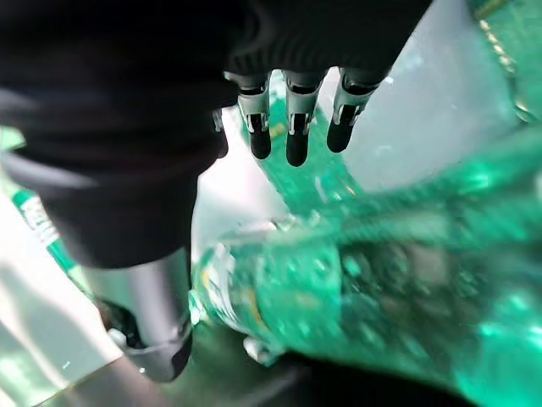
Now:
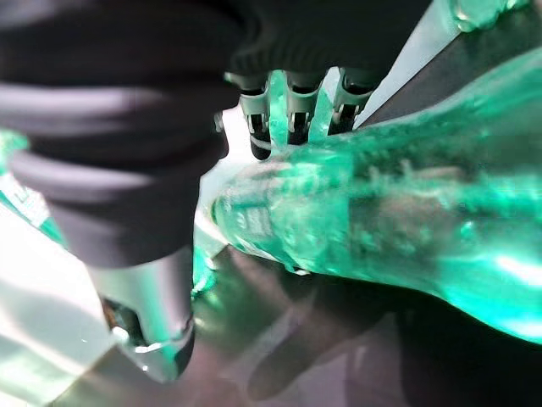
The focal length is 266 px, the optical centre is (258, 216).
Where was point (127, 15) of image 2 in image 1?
on the gripper
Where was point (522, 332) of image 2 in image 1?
out of view
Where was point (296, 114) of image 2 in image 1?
on the gripper
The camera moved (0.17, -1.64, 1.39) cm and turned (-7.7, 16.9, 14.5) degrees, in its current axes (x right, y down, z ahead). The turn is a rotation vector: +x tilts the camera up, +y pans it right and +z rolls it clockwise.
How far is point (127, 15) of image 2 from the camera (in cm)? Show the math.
Match in image 1: it moves with the camera, so can't triangulate
Estimated depth ~ 3.7 cm
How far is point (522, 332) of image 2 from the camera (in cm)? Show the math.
Match in image 1: out of view, so can't triangulate
Estimated depth ~ 5.5 cm
